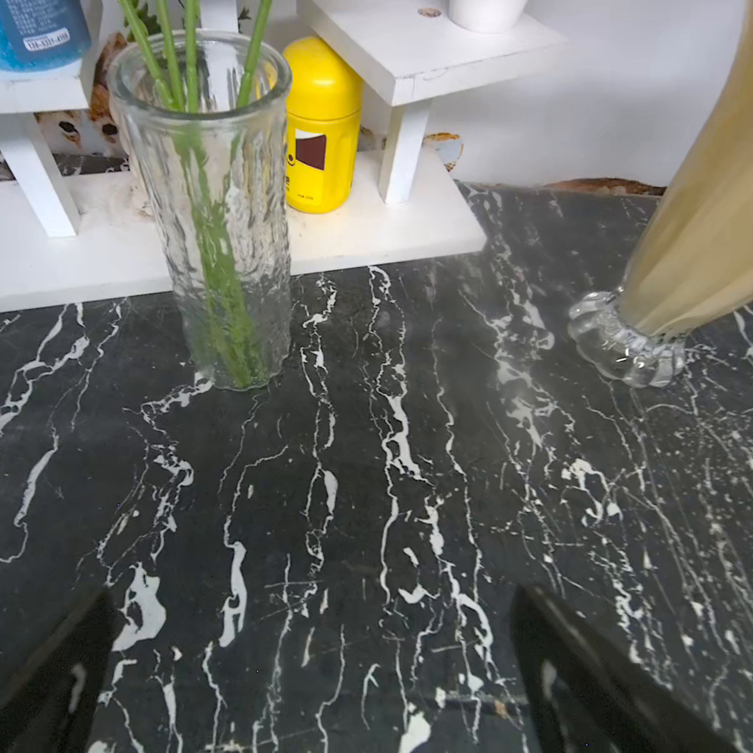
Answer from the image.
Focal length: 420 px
Given the gripper's current pointing direction, how far ahead of the fingertips is the stem @ <255, 40>? (in centimeters) Tell me briefly.
16.1 cm ahead.
Gripper-to-stem @ <255, 40> alignment offset, please. (in centimeters) Answer in a sentence.
The offset is 2.6 cm left and 12.4 cm up.
